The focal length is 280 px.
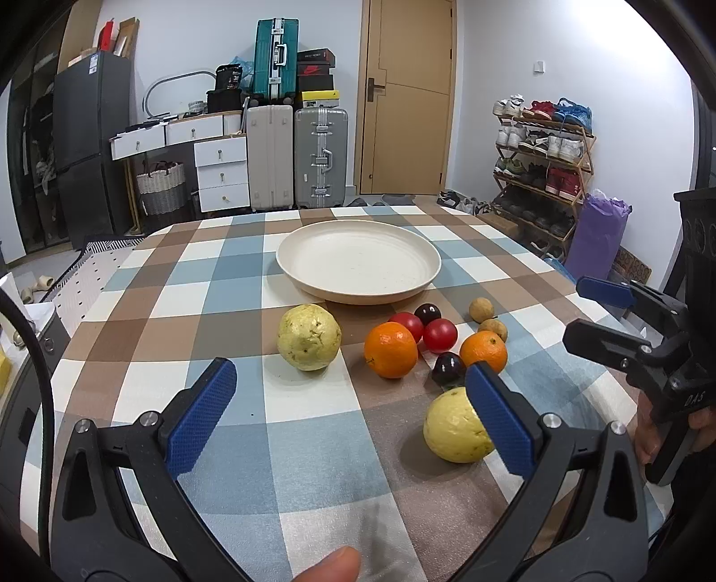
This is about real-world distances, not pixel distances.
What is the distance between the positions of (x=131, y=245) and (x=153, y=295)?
1.689 m

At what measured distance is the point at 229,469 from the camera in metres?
0.126

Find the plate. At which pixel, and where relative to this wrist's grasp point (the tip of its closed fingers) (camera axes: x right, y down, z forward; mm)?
[358,262], offset (11, -57, 217)

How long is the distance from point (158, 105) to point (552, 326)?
2.479 metres

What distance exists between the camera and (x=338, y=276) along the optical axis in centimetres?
31.7

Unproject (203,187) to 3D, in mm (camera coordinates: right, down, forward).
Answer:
(-957, -601, 1544)

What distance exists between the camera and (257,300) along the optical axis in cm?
27.6

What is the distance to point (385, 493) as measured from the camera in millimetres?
123

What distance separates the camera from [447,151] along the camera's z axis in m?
2.326

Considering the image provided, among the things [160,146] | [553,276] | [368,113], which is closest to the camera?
[553,276]

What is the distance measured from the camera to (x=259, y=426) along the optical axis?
0.516 ft

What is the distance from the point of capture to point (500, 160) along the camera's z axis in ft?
4.947

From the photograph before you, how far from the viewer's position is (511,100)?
1.236 meters

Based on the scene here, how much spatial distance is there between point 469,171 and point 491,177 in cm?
29.4

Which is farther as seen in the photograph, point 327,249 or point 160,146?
point 160,146

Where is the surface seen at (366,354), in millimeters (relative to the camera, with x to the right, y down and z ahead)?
(11, 54, 195)

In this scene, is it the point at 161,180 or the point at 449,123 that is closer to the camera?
the point at 161,180

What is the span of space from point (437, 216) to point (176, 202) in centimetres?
169.4
